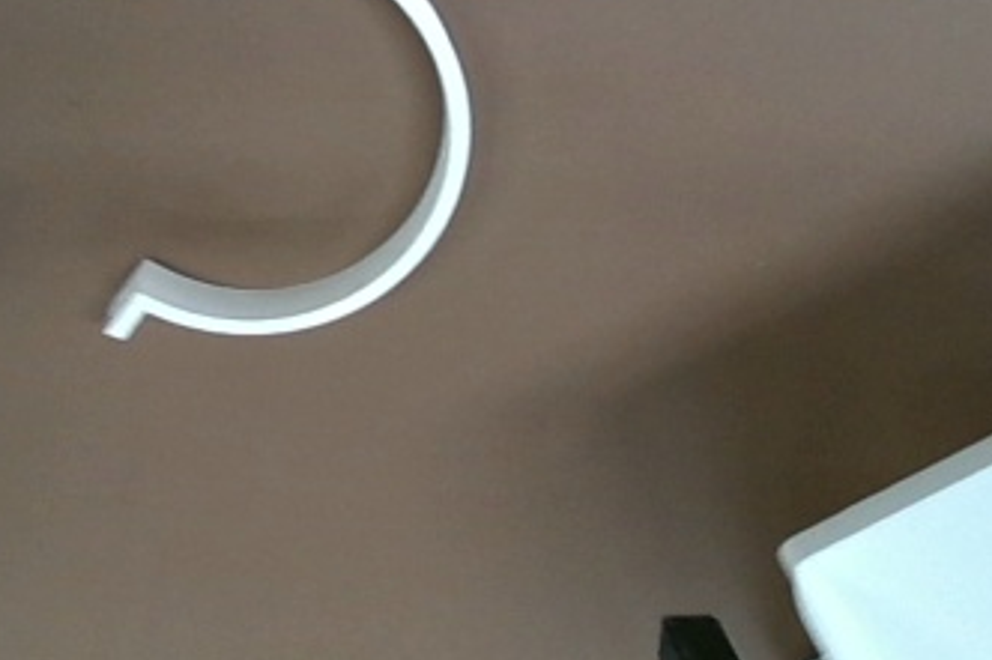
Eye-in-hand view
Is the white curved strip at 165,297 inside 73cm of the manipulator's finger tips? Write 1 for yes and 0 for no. 1
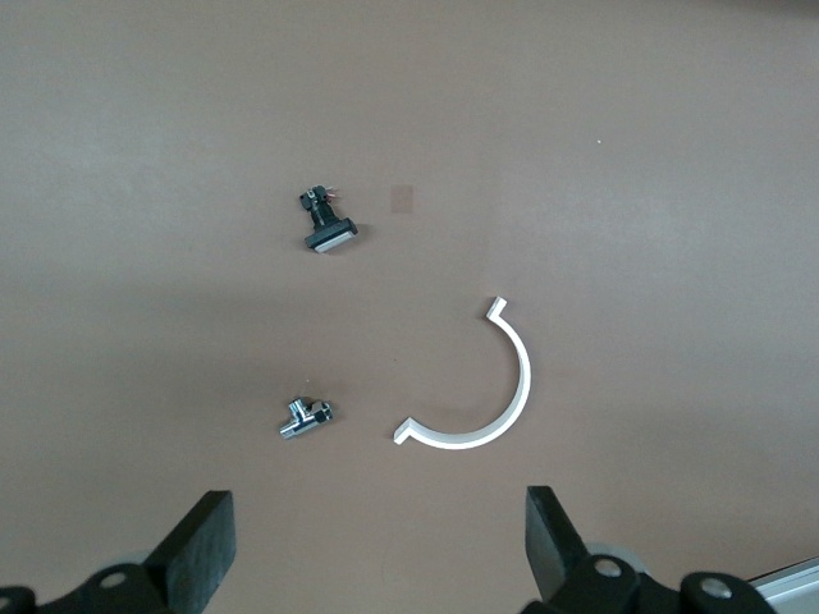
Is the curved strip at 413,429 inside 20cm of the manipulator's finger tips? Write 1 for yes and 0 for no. 0
